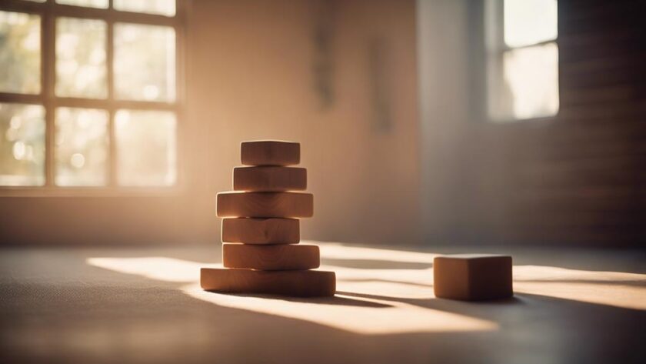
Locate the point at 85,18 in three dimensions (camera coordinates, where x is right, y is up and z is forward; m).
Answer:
(-2.64, 1.82, 8.65)

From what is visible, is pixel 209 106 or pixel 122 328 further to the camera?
pixel 209 106

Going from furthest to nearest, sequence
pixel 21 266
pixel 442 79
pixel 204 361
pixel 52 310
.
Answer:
pixel 442 79 > pixel 21 266 > pixel 52 310 > pixel 204 361

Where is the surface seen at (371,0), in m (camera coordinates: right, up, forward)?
(0.55, 2.07, 8.88)

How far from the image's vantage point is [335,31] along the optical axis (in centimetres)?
930

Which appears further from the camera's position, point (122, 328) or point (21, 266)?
point (21, 266)

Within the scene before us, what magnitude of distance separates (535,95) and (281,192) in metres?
5.17

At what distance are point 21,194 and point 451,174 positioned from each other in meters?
4.76

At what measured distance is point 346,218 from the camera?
356 inches

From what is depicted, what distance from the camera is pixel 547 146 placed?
26.1 ft

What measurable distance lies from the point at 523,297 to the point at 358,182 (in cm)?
557

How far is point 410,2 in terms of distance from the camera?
8.51 meters

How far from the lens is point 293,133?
924 cm

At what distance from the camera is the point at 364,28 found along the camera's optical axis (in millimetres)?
8984

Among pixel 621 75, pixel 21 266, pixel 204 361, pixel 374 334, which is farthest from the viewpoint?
pixel 621 75

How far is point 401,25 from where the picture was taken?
8609 mm

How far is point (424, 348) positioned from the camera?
2193 millimetres

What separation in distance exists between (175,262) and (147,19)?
4.01m

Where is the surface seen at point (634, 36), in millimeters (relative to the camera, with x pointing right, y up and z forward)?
(2911, 1360, 7277)

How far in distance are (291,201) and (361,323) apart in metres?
1.18

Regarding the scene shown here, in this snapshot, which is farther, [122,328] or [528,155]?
[528,155]

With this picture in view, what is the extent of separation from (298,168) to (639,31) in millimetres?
4795

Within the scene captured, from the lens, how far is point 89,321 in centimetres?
281
